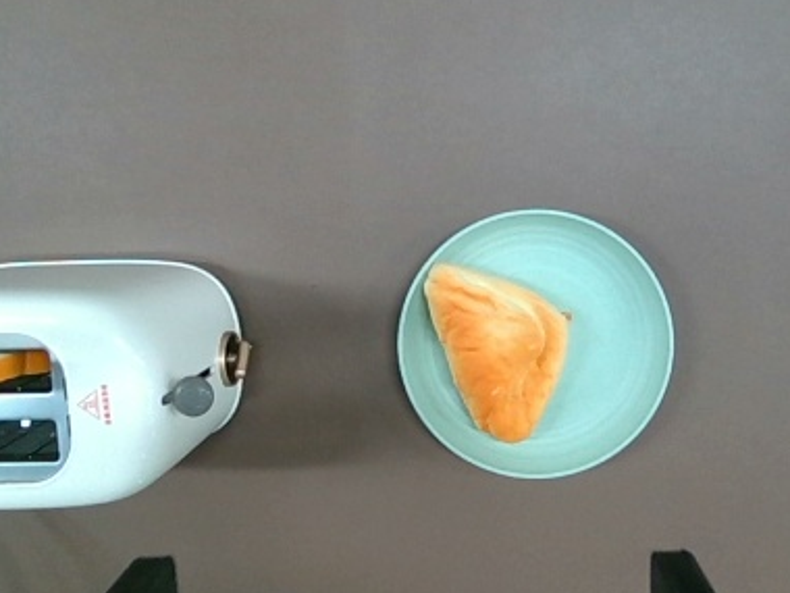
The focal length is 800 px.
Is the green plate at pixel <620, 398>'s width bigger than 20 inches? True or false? False
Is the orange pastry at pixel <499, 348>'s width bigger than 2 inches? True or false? True
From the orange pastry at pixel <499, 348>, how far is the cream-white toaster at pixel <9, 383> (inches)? 12.0 inches
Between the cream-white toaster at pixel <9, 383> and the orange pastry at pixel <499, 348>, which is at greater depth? The orange pastry
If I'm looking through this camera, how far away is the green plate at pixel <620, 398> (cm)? 58.9 centimeters
